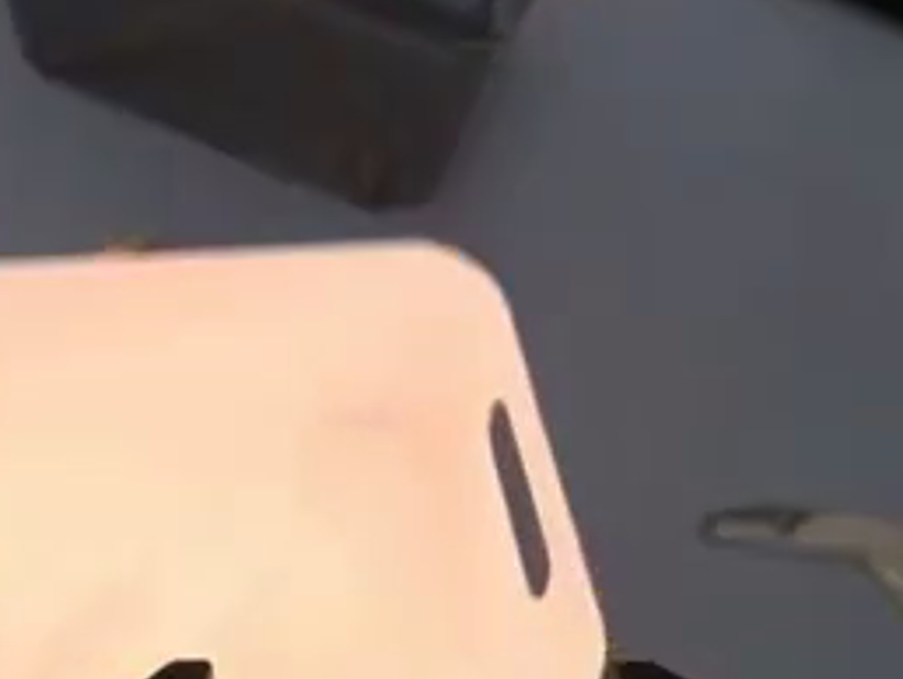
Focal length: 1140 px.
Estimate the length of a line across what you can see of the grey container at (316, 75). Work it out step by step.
Real size ≈ 19.1 cm
Opposite edges: (22, 36), (509, 36)
Size in the image = 509 - 22 = 487 px
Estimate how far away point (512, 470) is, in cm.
37.1
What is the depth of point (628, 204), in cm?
44.6
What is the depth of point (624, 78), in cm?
48.1
